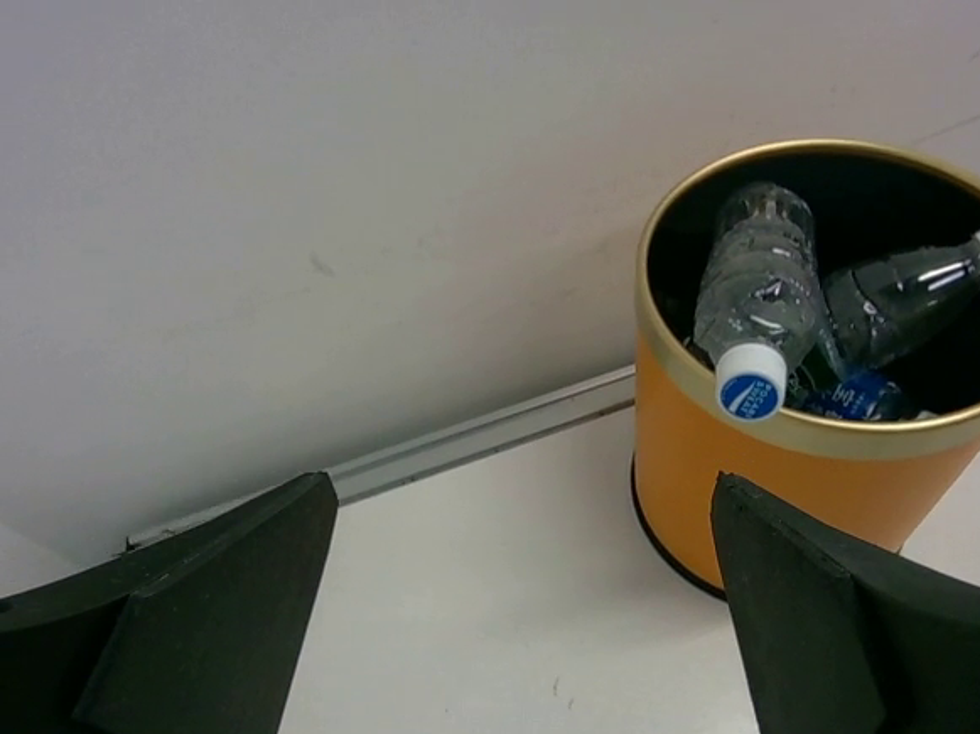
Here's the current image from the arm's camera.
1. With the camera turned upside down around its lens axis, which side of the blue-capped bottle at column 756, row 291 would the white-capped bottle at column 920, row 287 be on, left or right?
Left.
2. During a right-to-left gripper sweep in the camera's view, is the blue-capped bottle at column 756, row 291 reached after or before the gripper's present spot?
Before.
